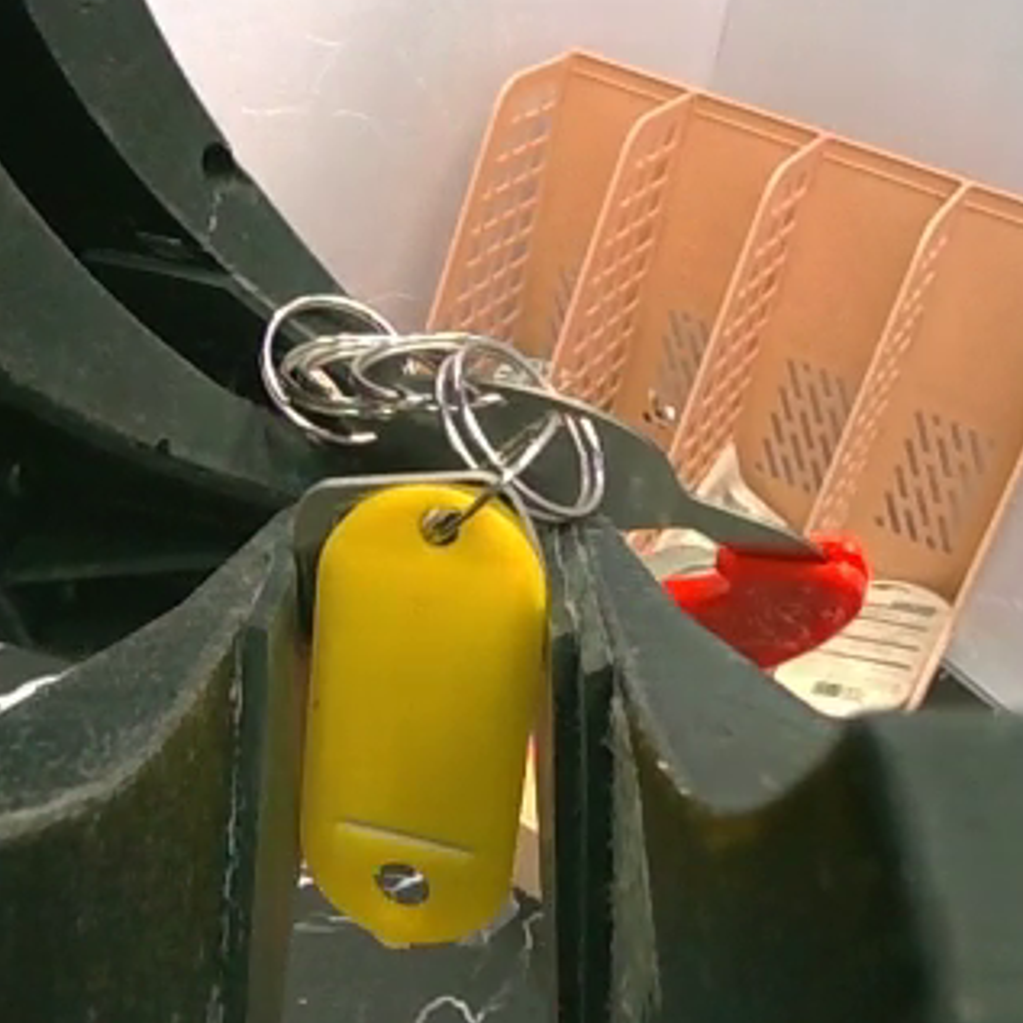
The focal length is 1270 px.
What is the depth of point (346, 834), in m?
0.121
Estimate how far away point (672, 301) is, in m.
0.778
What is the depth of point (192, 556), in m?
0.182
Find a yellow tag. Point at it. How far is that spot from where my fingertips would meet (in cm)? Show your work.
Where the fingertips would meet: at (433, 529), depth ~ 14.9 cm
Yellow tag: at (424, 688), depth ~ 11.9 cm
Ahead = object depth - fingertip depth = 11.9 - 14.9 = -3.0 cm
Right of the fingertips ~ 0.1 cm
Down from the fingertips ~ 1.2 cm
Total distance = sqrt(ahead**2 + right**2 + down**2) = sqrt((-3.0)**2 + 0.1**2 + 1.2**2) = 3.2 cm
